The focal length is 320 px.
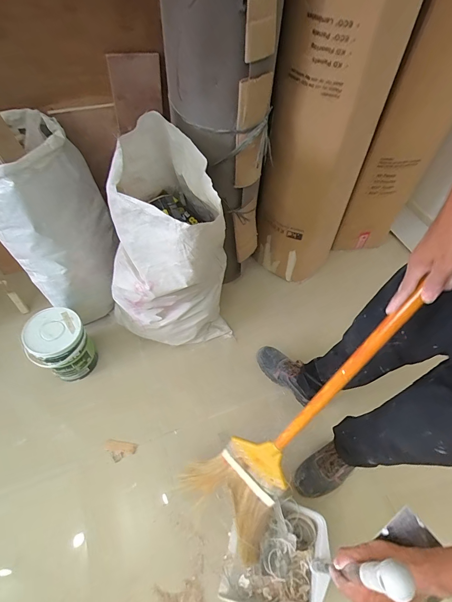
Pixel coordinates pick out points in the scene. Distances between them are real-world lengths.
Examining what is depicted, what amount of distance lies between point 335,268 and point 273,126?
30.22 inches

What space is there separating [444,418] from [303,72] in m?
0.893

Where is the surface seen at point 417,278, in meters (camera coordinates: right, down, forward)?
(0.276, -0.032, 0.464)

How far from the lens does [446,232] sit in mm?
408

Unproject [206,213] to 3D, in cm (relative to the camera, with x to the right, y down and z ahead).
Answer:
(-6.4, -28.3, 103.9)

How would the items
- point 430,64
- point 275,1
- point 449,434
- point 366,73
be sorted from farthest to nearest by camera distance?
1. point 430,64
2. point 366,73
3. point 275,1
4. point 449,434

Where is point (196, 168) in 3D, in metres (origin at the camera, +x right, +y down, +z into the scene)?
(-0.084, -0.374, 0.905)

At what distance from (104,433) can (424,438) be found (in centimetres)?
90.9

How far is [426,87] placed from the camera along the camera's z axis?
1.040m

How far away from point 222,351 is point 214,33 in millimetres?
968

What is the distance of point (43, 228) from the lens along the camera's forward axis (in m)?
0.887

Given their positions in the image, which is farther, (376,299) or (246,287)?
(246,287)

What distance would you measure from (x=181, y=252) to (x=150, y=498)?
0.746 meters

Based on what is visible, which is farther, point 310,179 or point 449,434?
point 310,179

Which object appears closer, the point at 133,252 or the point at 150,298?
the point at 133,252

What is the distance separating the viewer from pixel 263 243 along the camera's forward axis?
4.530ft

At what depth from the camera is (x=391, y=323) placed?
51.6 cm

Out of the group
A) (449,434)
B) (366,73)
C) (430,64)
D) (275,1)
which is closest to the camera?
(449,434)

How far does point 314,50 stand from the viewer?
0.821 meters

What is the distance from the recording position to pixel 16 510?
905 millimetres

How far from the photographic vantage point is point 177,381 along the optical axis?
1.198 meters

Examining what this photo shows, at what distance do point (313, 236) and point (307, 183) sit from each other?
27.3 centimetres

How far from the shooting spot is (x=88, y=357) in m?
1.110
